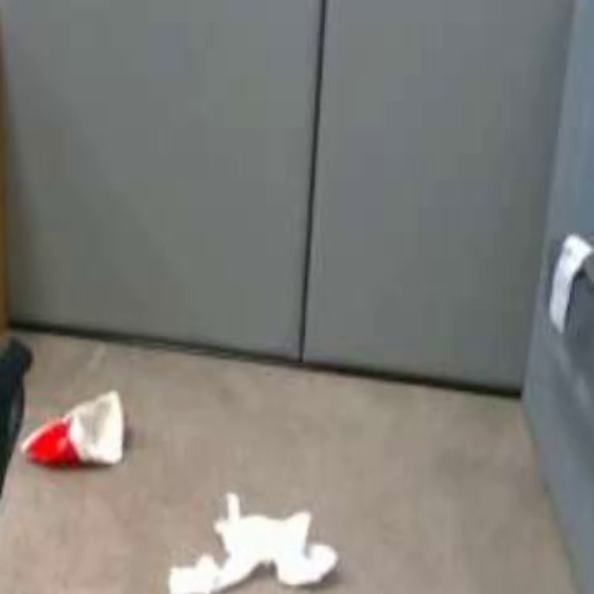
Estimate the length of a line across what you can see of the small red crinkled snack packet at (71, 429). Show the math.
Actual size ≈ 13.0 cm
Edges: (34, 432), (125, 427)
Size in the image = √((125 - 34)² + (432 - 427)²) = 91 px
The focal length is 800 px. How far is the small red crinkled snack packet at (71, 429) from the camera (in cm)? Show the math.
Depth = focal length × actual size / size in the image = 800 × 13.0 / 91 = 114.3 cm
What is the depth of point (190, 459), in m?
1.186
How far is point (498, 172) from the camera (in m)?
1.382
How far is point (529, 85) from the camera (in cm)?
133.8
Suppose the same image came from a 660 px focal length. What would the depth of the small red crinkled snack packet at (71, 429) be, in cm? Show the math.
Depth = focal length × actual size / size in the image = 660 × 13.0 / 91 = 94.3 cm
